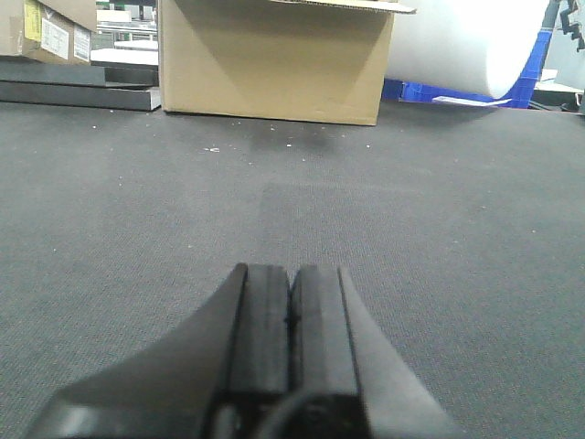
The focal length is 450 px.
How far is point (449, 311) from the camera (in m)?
0.36
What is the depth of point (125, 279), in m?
0.36
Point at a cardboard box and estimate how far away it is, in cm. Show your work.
Pixel: (252, 58)
Edge pixels: (161, 50), (387, 63)
Size in the image = √((387 - 161)² + (63 - 50)²) = 226 px
Physical size ≈ 43.4 cm
Depth = focal length × physical size / size in the image = 450 × 43.4 / 226 = 86.4 cm
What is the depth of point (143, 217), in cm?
47.0
